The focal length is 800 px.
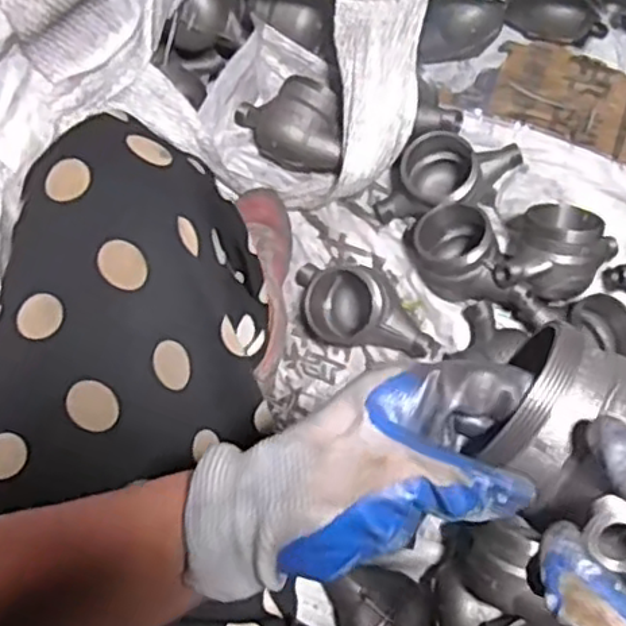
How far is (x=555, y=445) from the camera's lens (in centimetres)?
30.7

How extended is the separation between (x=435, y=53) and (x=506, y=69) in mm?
103

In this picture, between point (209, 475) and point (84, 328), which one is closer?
point (209, 475)

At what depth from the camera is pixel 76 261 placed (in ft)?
1.411

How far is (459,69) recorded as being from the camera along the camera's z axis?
38.03 inches

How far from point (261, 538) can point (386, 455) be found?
0.058 meters

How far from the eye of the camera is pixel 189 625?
1.430 feet

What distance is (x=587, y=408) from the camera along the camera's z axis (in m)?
0.307

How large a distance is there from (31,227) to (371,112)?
18.44 inches

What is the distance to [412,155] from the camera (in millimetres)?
838

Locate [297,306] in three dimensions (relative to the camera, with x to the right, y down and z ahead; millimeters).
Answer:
(-16, -6, 874)

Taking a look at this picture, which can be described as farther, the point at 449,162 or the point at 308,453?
the point at 449,162

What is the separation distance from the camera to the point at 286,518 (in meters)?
0.295

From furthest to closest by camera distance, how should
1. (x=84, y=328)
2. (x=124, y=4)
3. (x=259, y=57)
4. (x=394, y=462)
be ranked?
(x=259, y=57) > (x=124, y=4) > (x=84, y=328) > (x=394, y=462)

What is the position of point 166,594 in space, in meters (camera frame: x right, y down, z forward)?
(-0.058, 0.111, 0.316)

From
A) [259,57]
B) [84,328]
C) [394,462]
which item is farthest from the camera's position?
[259,57]

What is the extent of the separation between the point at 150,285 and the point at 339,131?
47.9 cm

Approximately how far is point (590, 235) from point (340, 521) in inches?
22.39

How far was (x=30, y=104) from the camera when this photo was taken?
0.802 meters

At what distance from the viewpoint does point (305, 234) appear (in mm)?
911

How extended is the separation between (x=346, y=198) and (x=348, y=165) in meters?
0.056

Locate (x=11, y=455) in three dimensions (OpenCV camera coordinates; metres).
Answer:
(-0.154, 0.073, 0.420)

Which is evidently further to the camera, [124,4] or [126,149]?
[124,4]
